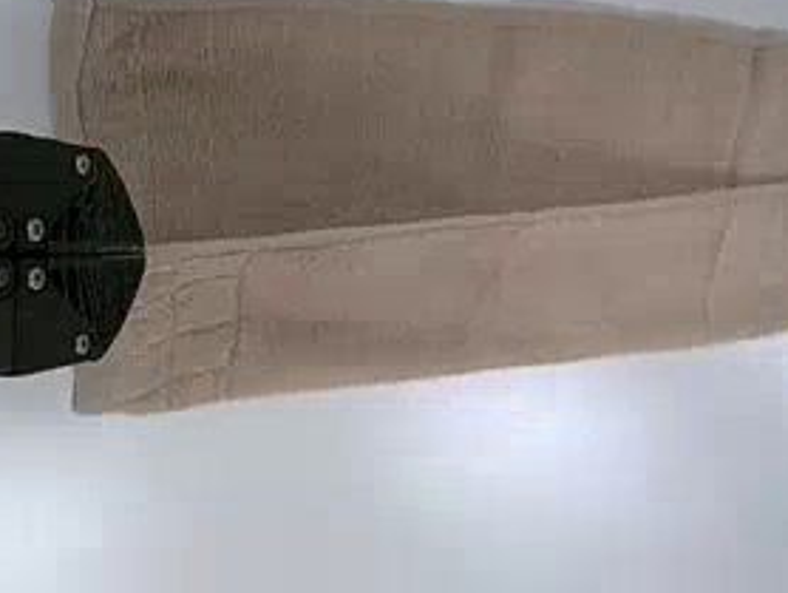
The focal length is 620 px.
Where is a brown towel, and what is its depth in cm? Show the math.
Pixel: (457, 188)
Edges: (496, 7), (496, 364)
Size in the image = 364 - 7 = 357 px
Physical size ≈ 21.4 cm
Distance = focal length · physical size / size in the image = 620 · 21.4 / 357 = 37.2 cm
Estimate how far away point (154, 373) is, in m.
0.320
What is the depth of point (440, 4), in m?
0.317
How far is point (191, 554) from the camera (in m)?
0.362
